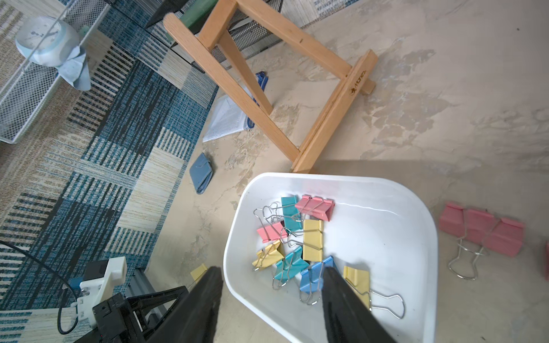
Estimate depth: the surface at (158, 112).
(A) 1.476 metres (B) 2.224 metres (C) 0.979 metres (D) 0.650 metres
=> (D)
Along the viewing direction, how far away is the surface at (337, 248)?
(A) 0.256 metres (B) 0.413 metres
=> (A)
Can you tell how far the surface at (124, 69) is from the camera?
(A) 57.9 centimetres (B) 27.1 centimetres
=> (A)
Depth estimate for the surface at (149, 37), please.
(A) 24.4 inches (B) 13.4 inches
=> (A)
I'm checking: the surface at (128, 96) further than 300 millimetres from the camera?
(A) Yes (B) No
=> (A)
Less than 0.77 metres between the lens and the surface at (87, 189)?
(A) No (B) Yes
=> (B)
